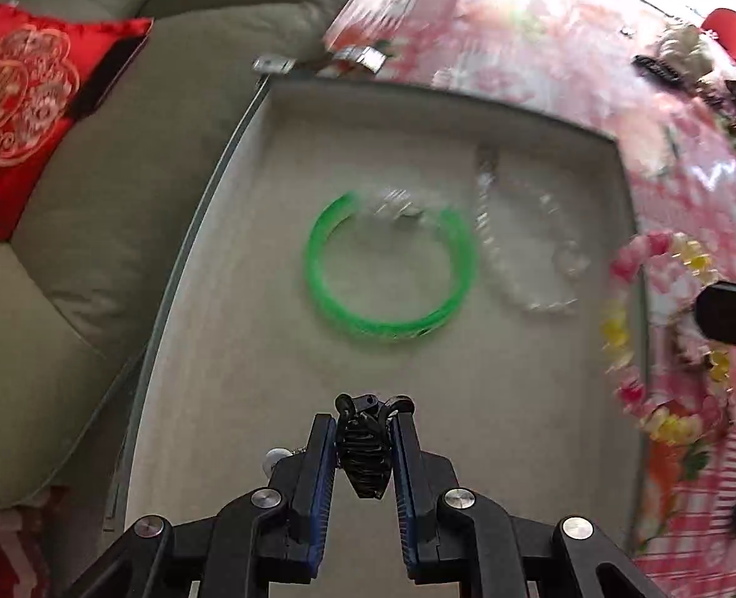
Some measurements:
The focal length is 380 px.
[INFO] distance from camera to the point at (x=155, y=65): 39.5 cm
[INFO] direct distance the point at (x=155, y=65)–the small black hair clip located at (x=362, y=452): 54.9 cm
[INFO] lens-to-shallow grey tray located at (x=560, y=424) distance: 15.6 cm
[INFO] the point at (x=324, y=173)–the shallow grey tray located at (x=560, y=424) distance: 17.6 cm
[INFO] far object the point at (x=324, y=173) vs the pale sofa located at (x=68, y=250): the pale sofa located at (x=68, y=250)
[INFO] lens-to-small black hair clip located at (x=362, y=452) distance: 11.2 cm
